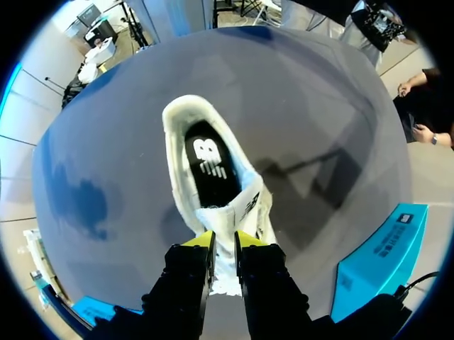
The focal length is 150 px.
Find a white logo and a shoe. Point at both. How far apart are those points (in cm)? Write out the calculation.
White logo: at (206, 149), depth ≈ 19.2 cm
Shoe: at (221, 195), depth ≈ 19.6 cm
Offset in the image plane ≈ 6.3 cm
Depth offset = 19.6 − 19.2 = 0.4 cm
Straight-line distance = √(offset in the image plane² + depth offset²) = √(6.3² + 0.4²) = 6.3 cm
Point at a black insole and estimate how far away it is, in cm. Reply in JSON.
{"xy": [213, 171], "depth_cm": 19.2}
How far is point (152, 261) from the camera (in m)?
0.217
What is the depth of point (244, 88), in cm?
24.1
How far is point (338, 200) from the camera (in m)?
0.228
